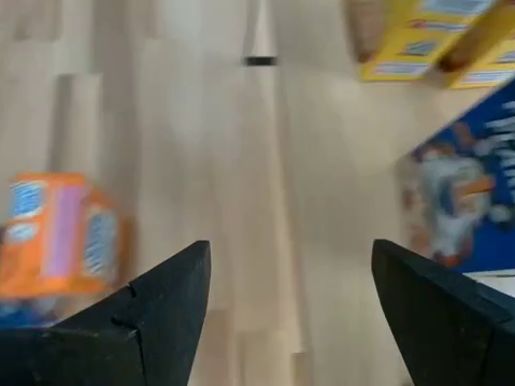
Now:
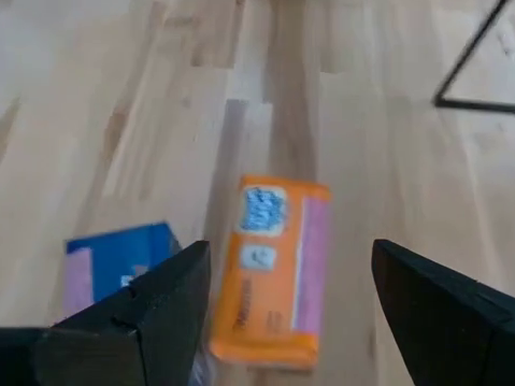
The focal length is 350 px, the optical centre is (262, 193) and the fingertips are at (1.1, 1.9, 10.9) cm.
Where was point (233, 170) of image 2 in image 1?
[67, 147]
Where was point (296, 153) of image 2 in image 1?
[124, 124]
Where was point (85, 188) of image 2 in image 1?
out of view
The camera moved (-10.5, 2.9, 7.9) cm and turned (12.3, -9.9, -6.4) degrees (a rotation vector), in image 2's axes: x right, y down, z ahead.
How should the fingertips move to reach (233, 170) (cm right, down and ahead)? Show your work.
Match in image 1: (67, 147)
Lens distortion: small
With the camera's turn undone = (67, 147) rotated by (-12.3, 9.9, 6.4) degrees = (143, 207)
Shift in x = 143 - 233 = -90 px
Pixels from centre = 143 - 262 = -119 px
Depth = (focal length * move right - pixels from centre * move ahead) / shift = (350 * (-10.5) - (-119) * 7.9) / (-90) = (-3675 - (-940.1)) / (-90) = -2734.9 / (-90) = 30.4 cm
Right of the camera = (x - centre x) * depth / focal length = (233 - 262) * 30.4 / 350 = -2.5 cm
Down from the camera = (y - centre y) * depth / focal length = (170 - 193) * 30.4 / 350 = -2.0 cm
From the fingertips = (right, down, depth) - fingertips = (-2.5, -2.0, 30.4) - (1.1, 1.9, 10.9) = (-3.6, -3.9, 19.5) cm
Between the fingers? no
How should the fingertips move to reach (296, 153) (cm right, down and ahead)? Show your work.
Match in image 1: (124, 124)
Lens distortion: small
With the camera's turn undone = (124, 124) rotated by (-12.3, 9.9, 6.4) degrees = (196, 191)
Shift in x = 196 - 296 = -100 px
Pixels from centre = 196 - 262 = -66 px
Depth = (focal length * move right - pixels from centre * move ahead) / shift = (350 * (-10.5) - (-66) * 7.9) / (-100) = (-3675 - (-521.4)) / (-100) = -3153.6 / (-100) = 31.5 cm
Right of the camera = (x - centre x) * depth / focal length = (296 - 262) * 31.5 / 350 = 3.1 cm
Down from the camera = (y - centre y) * depth / focal length = (153 - 193) * 31.5 / 350 = -3.6 cm
From the fingertips = (right, down, depth) - fingertips = (3.1, -3.6, 31.5) - (1.1, 1.9, 10.9) = (2.0, -5.5, 20.6) cm
Between the fingers? no
